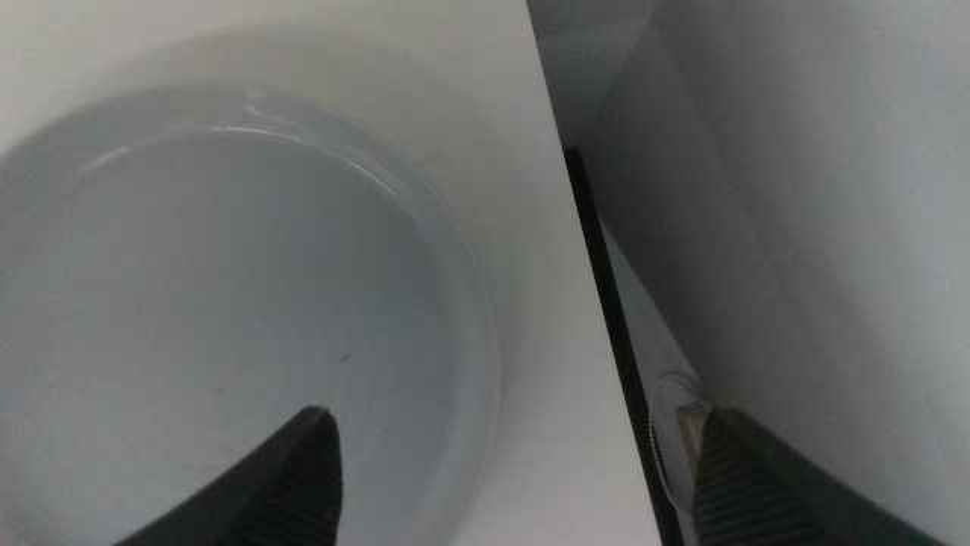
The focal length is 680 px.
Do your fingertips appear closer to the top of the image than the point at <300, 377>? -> No.
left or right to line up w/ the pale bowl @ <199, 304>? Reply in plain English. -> With the gripper as reference, the pale bowl @ <199, 304> sits to the left.
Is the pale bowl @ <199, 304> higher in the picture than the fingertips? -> Yes.
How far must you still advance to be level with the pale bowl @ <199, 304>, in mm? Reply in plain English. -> Projected onto the approach axis, the distance from the fingertips to the pale bowl @ <199, 304> comes to 108 mm.
